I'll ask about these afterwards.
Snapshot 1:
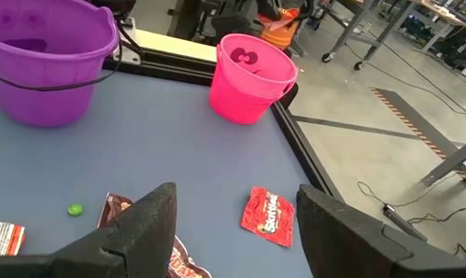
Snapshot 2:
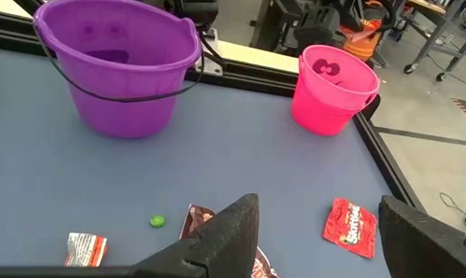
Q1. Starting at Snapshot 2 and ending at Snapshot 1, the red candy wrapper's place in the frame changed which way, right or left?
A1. Left

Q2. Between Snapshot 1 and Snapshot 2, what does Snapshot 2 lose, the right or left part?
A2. Right

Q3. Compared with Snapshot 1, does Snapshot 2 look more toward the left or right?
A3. Left

